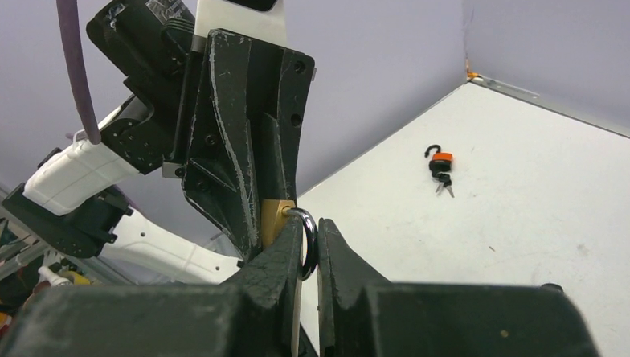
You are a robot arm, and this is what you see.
Which is nearer to the camera, would you say: the surface at (83, 240) or the surface at (34, 139)? Format: JSON

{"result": "surface at (83, 240)"}

Checking: how far is the surface at (430, 209) from my camera right now? Report lengths in cm. Format: JSON

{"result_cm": 69.7}

I'm trying to figure out how much farther back the surface at (32, 283) is than the surface at (527, 14). Any idea? Report lengths in cm. Format: JSON

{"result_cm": 35.5}

i need the depth for the surface at (267, 146)
Report lengths in cm. Format: JSON

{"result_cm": 19.7}

how far away is the surface at (366, 165) from the camera in this shot
Report lengths in cm. Format: JSON

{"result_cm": 85.4}

